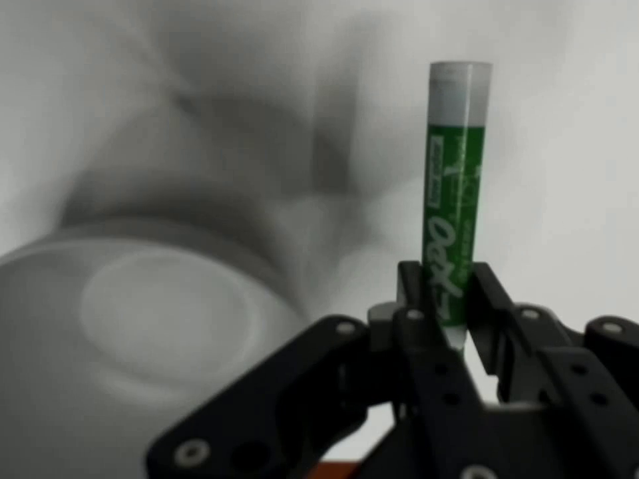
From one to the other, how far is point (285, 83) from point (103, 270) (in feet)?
0.43

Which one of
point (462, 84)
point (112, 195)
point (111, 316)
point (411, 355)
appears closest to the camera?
point (411, 355)

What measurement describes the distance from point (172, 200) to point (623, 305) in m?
0.28

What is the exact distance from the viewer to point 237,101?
223mm

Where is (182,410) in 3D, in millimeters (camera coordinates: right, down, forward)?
(-81, 101, 295)

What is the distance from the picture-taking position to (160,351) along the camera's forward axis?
0.28 meters

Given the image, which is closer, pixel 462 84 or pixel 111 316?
pixel 462 84

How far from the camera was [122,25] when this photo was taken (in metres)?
0.20

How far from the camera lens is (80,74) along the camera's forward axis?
0.21 metres

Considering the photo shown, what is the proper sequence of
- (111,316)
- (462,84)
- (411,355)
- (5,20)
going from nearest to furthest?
(411,355), (462,84), (5,20), (111,316)

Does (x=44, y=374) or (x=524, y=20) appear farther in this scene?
(x=44, y=374)

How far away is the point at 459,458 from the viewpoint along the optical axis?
0.233ft

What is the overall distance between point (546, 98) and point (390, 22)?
84 millimetres

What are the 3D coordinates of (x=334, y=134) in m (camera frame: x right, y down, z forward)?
(0.007, -0.050, 0.232)

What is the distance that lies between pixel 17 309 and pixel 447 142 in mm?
205

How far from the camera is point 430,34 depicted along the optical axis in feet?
0.69

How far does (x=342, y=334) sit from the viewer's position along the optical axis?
11.7 centimetres

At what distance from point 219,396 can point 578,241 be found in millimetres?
245

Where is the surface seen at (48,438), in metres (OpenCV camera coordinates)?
(-0.136, 0.101, 0.257)

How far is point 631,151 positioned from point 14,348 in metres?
0.32

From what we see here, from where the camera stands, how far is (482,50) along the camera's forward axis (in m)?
0.22

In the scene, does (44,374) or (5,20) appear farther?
(44,374)

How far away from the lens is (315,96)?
0.22 meters
